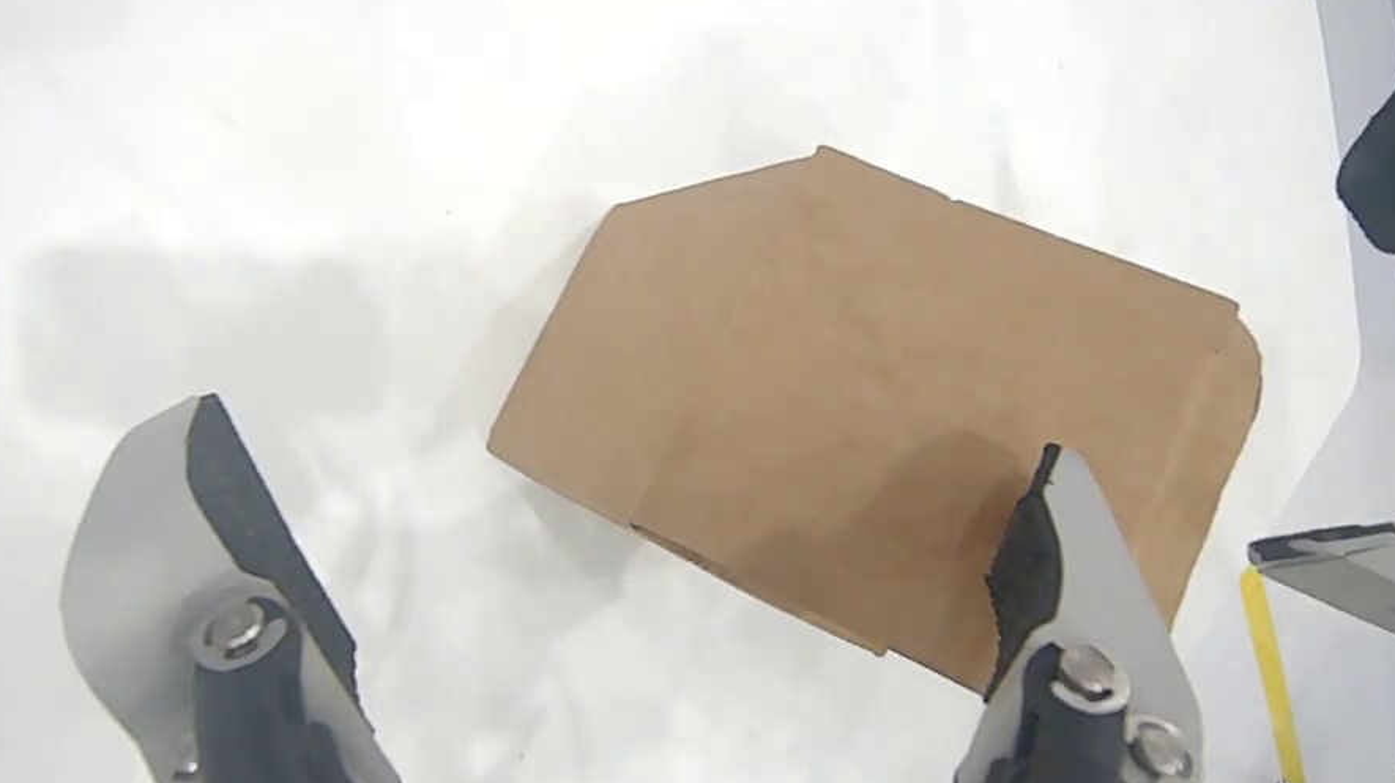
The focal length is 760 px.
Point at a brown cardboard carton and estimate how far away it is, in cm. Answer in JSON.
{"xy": [812, 377], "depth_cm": 14.1}
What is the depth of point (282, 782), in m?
0.065
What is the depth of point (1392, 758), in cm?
247.9
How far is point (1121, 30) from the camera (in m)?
0.330
